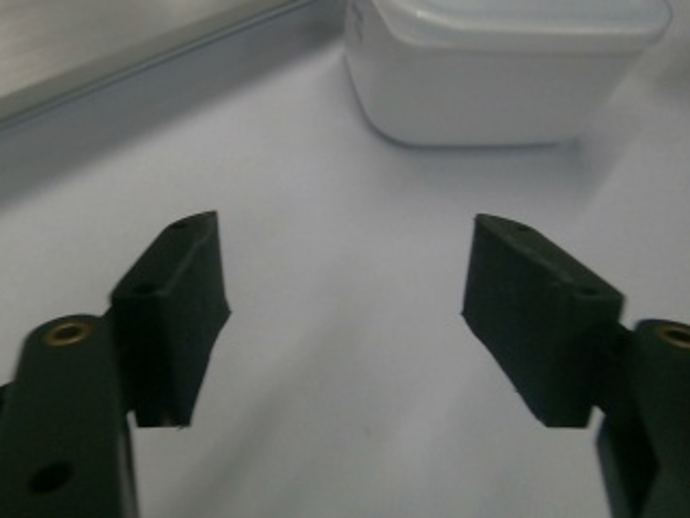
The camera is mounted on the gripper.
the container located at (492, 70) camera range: 0.191 m
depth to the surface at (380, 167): 0.217 m
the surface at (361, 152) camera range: 0.221 m
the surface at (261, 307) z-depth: 0.163 m
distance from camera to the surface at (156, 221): 0.179 m
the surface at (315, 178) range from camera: 0.206 m
